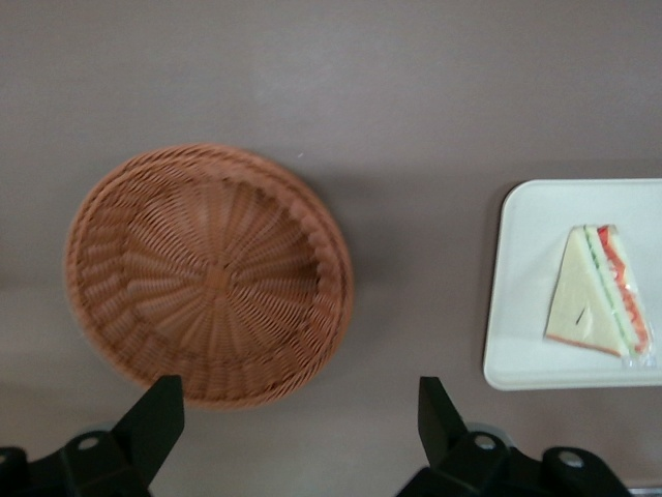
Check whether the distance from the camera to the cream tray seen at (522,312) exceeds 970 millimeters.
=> no
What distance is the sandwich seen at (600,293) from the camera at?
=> 427 millimeters
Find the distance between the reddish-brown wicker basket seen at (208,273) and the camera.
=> 454 millimeters
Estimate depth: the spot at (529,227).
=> 454 millimeters
